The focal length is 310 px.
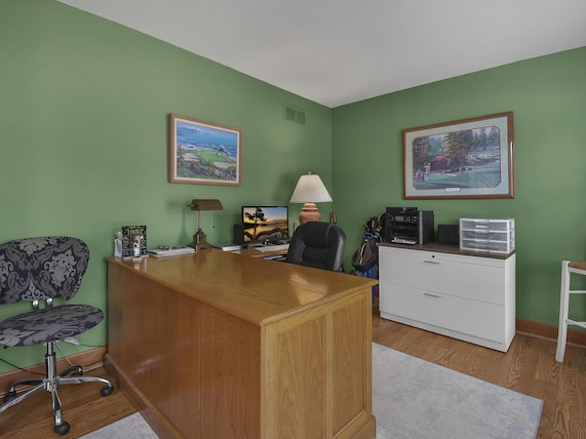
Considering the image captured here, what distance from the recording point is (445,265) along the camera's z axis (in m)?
2.76

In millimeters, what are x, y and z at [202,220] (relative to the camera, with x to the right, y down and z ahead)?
(-851, 5, 2960)

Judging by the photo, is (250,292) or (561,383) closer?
(250,292)

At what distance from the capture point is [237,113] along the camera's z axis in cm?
322

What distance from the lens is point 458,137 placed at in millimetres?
3167

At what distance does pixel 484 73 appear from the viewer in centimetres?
300

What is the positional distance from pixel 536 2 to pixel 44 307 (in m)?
3.91

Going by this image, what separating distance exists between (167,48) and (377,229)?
2.85 meters

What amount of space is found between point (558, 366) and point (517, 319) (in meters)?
0.70

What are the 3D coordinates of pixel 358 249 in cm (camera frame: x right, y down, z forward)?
(82, 37, 375)

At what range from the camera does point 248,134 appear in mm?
3331

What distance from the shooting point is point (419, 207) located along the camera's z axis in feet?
11.5

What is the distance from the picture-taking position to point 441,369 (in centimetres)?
224

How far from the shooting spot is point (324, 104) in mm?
4218

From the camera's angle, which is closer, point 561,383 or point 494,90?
point 561,383

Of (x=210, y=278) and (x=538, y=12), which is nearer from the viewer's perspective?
(x=210, y=278)

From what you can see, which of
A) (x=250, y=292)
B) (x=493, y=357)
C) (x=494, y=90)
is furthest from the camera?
(x=494, y=90)

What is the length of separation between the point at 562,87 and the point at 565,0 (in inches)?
35.8

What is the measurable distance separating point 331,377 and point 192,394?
62cm

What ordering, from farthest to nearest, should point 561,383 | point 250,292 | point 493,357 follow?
point 493,357 → point 561,383 → point 250,292

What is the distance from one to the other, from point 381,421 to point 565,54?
3333 millimetres

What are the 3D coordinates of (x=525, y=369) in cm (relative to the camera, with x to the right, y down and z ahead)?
(173, 112, 220)

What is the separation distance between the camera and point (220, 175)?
3061mm
